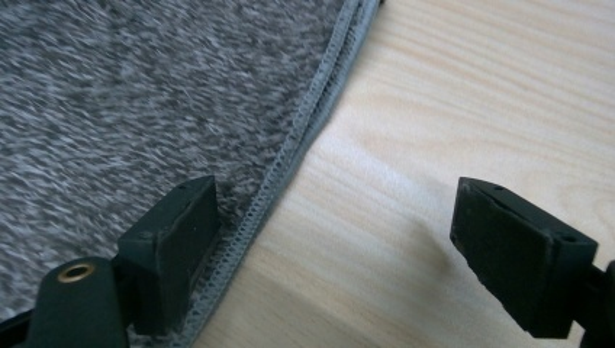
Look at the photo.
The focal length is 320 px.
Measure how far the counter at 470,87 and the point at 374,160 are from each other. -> ~57 mm
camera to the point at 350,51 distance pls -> ~133 mm
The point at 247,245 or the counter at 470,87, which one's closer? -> The point at 247,245
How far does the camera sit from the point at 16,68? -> ~107 mm
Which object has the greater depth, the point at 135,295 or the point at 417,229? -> The point at 417,229
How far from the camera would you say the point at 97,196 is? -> ~91 mm
